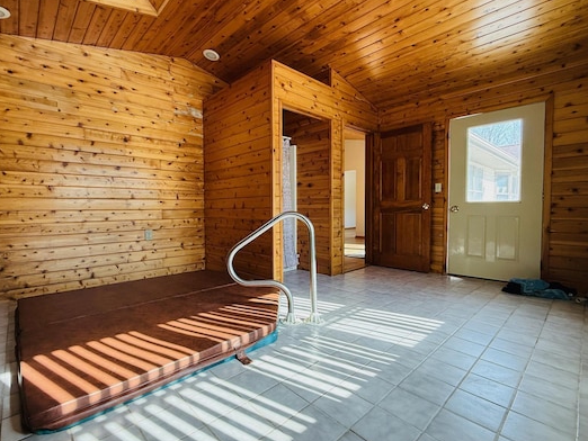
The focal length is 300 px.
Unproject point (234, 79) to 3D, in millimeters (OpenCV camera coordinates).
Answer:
(-906, -2138, 4458)

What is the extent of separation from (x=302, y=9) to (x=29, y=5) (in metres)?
2.56

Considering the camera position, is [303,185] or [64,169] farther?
[303,185]

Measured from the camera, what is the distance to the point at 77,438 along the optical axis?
1274mm

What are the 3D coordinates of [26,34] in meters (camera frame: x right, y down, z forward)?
(-2.79, -1.94, 2.98)

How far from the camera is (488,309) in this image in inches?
113

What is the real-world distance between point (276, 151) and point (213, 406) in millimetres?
2605

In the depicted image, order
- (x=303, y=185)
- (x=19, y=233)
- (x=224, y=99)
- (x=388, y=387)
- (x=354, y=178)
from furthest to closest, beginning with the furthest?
(x=354, y=178) → (x=303, y=185) → (x=224, y=99) → (x=19, y=233) → (x=388, y=387)

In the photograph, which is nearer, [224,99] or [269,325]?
[269,325]

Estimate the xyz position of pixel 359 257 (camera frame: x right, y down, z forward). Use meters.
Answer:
(1.26, 0.71, 5.84)

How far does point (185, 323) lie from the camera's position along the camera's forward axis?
225cm

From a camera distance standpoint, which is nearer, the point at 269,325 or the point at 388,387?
the point at 388,387

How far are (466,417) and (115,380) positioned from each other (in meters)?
1.74

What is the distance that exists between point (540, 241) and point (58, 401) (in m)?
4.64

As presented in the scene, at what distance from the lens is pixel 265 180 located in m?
3.47

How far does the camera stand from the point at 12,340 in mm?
2163

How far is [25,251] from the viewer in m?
3.04

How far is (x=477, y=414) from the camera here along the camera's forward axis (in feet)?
4.79

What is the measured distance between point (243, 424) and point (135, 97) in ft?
12.8

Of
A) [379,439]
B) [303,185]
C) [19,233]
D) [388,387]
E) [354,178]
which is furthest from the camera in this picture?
[354,178]

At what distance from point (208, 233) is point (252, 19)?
110 inches

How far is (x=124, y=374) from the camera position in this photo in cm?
157

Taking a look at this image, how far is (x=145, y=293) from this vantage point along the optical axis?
10.4ft
